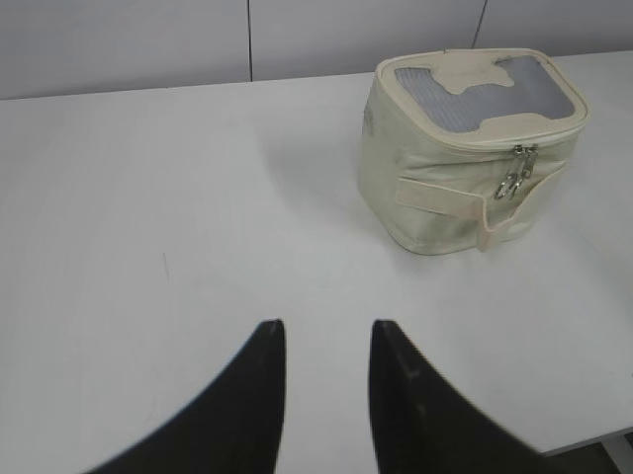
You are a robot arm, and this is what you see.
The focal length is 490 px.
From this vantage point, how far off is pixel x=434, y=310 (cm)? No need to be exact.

44

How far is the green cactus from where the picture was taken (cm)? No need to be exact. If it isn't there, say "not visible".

not visible

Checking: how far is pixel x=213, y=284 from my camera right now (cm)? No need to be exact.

44

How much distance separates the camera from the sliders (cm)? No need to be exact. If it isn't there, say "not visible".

41

